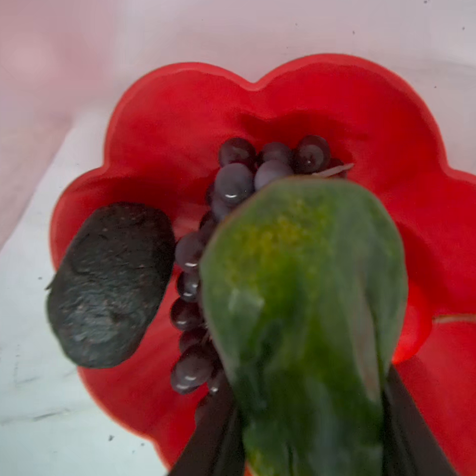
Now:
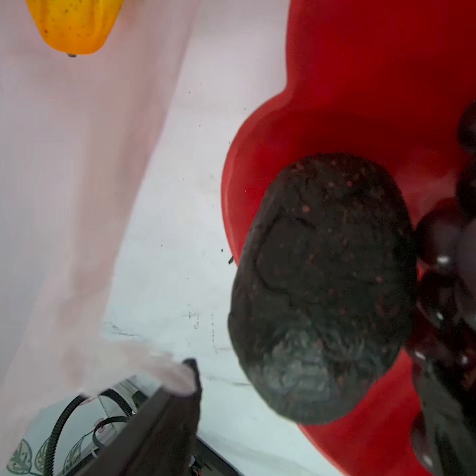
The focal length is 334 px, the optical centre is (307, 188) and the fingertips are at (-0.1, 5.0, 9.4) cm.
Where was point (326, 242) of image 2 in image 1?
[115, 246]
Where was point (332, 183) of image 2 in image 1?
[123, 218]
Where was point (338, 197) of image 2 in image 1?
[125, 225]
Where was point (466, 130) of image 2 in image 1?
[208, 196]
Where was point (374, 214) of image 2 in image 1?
[144, 234]
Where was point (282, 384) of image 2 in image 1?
[81, 333]
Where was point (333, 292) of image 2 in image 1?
[115, 272]
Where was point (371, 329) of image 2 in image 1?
[136, 292]
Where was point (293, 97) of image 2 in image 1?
[107, 171]
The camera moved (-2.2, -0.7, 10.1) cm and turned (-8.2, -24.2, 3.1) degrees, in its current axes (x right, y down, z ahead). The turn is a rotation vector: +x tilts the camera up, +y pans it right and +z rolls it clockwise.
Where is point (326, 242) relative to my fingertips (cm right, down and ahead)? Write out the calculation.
In image 1: (115, 246)
Lens distortion: small
With the camera's turn undone = (115, 246) rotated by (8.2, 24.2, -3.1) degrees = (277, 198)
Disparity in x = 277 - 326 = -49 px
Pixels from centre = 277 - 307 = -30 px
Depth = (focal length * move right - pixels from centre * move ahead) / disparity = (334 * (-2.2) - (-30) * 10.1) / (-49) = (-734.8 - (-303)) / (-49) = -431.8 / (-49) = 8.8 cm
Right of the camera = (x - centre x) * depth / focal length = (326 - 307) * 8.8 / 334 = 0.5 cm
Down from the camera = (y - centre y) * depth / focal length = (242 - 188) * 8.8 / 334 = 1.4 cm
Offset = (right, down, depth) - fingertips = (0.5, 1.4, 8.8) - (-0.1, 5.0, 9.4) = (0.6, -3.6, -0.6) cm
If I closed now, would that point be between the fingertips? no
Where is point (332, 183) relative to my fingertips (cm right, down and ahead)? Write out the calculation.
In image 1: (123, 218)
Lens distortion: small
With the camera's turn undone = (123, 218) rotated by (8.2, 24.2, -3.1) degrees = (281, 174)
Disparity in x = 281 - 332 = -51 px
Pixels from centre = 281 - 307 = -26 px
Depth = (focal length * move right - pixels from centre * move ahead) / disparity = (334 * (-2.2) - (-26) * 10.1) / (-51) = (-734.8 - (-262.6)) / (-51) = -472.2 / (-51) = 9.3 cm
Right of the camera = (x - centre x) * depth / focal length = (332 - 307) * 9.3 / 334 = 0.7 cm
Down from the camera = (y - centre y) * depth / focal length = (183 - 188) * 9.3 / 334 = -0.1 cm
Offset = (right, down, depth) - fingertips = (0.7, -0.1, 9.3) - (-0.1, 5.0, 9.4) = (0.8, -5.1, -0.1) cm
If I closed now, would that point be between the fingertips? no
